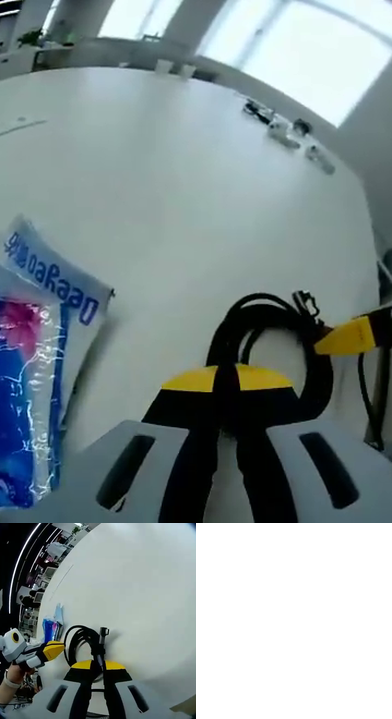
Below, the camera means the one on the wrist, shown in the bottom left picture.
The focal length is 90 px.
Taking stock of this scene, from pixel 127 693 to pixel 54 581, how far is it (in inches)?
30.10

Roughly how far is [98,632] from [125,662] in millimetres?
69

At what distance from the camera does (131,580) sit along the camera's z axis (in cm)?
12.4

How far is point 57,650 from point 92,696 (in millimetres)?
118

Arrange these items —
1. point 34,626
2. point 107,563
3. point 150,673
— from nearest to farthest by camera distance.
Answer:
point 150,673
point 107,563
point 34,626

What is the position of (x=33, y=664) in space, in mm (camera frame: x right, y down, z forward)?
(-134, 89, 124)

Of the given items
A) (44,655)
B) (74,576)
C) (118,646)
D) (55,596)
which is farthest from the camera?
(55,596)

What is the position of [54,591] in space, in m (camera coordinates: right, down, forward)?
(-0.291, -0.198, 0.495)

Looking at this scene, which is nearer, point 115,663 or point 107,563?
point 115,663

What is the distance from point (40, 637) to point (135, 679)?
25.07 inches

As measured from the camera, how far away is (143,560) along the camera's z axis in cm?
11.1

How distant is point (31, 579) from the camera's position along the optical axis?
7.882 ft

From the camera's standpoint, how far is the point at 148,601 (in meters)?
0.10

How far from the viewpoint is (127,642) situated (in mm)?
109

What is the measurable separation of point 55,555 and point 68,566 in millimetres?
2412

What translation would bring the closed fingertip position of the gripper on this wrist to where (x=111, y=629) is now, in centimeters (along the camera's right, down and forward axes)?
(1.0, -4.5, 0.5)

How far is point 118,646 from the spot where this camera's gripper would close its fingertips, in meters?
0.03

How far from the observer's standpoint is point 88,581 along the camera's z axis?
0.702ft

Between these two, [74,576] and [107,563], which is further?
[74,576]

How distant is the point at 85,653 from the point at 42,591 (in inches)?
118.08

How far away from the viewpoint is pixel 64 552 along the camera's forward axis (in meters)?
1.86

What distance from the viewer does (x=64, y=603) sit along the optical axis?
0.29 meters

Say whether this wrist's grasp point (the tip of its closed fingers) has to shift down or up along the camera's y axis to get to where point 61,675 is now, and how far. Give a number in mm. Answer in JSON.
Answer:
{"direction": "down", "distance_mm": 112}

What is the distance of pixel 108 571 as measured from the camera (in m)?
0.17

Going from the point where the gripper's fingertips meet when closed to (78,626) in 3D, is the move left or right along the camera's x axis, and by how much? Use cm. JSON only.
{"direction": "left", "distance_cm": 4.8}

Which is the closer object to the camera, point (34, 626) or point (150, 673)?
point (150, 673)

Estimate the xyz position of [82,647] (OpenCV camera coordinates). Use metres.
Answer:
(-0.032, 0.054, 0.168)
